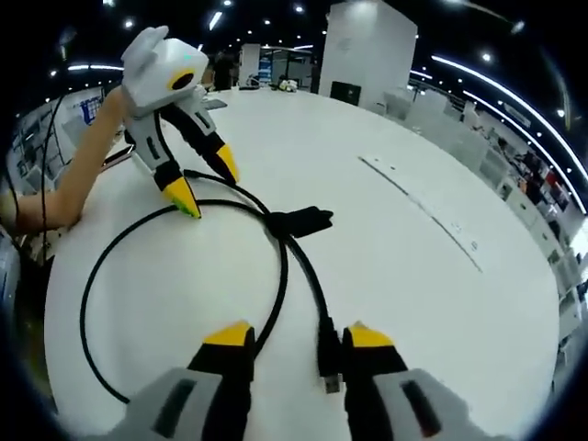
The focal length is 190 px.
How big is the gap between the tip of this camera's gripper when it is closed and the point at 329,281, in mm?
33

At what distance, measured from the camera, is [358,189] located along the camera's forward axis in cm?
25.0

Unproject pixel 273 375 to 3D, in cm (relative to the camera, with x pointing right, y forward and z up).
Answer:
(-1.5, 9.9, -9.1)

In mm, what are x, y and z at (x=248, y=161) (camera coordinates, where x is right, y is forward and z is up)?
(-74, 278, 111)

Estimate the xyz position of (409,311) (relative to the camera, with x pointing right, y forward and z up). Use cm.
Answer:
(9.7, 13.5, -6.7)

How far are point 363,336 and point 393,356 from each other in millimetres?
22

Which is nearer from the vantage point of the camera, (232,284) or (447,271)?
(232,284)

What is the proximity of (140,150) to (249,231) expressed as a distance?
0.137m

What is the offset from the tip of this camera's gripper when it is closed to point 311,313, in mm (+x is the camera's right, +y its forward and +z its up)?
(0, 5, -3)

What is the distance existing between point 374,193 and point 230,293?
22.0 cm

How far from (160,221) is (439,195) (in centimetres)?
43.4

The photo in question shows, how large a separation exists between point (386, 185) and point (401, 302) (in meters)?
0.193

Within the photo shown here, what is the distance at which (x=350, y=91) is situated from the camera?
2022mm

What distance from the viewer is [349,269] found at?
161mm

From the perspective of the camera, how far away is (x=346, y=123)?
0.517 metres

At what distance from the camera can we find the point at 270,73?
15.442ft

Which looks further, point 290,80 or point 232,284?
point 290,80

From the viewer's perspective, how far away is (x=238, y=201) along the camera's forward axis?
0.208 metres

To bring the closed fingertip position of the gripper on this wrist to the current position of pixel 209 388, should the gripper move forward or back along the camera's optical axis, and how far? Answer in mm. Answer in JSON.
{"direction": "back", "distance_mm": 81}

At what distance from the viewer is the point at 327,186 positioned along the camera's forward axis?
24.5 cm

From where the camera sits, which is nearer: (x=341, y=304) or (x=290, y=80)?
(x=341, y=304)

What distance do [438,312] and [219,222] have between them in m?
0.233

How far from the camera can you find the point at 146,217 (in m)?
0.175

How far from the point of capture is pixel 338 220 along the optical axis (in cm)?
20.3

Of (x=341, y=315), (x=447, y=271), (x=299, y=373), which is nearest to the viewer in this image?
(x=299, y=373)

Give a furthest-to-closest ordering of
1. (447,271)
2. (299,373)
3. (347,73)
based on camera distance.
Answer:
1. (347,73)
2. (447,271)
3. (299,373)

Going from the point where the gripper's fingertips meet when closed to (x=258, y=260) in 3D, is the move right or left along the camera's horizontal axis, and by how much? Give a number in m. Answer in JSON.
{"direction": "left", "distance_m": 0.043}
